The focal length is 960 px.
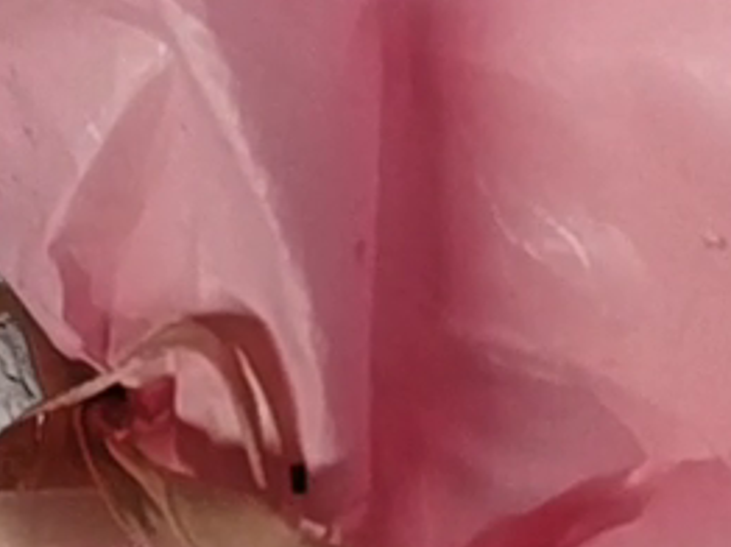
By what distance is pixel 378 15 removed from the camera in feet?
0.298

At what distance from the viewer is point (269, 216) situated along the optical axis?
84 mm

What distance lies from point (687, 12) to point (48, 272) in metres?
0.080

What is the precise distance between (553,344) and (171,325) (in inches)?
1.72

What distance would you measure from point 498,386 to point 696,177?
0.107 ft

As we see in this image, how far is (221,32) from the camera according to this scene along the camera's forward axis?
0.079 m

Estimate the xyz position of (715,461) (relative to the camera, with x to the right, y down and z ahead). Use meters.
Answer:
(0.035, 0.018, 0.089)

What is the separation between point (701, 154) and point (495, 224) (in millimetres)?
24

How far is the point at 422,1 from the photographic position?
94mm

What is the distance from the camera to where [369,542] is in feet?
0.348

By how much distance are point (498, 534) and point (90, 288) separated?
0.058 metres

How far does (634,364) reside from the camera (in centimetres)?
9.3

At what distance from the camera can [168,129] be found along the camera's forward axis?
9.9 cm

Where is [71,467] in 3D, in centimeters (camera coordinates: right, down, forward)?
(-3.8, 2.5, 11.9)

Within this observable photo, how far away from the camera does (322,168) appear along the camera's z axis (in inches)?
3.39

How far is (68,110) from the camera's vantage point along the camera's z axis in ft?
0.338

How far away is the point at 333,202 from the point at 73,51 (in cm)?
3.5

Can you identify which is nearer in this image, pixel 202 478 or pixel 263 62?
pixel 263 62

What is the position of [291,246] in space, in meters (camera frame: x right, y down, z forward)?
(-0.007, -0.002, 0.085)

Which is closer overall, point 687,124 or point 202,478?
point 687,124
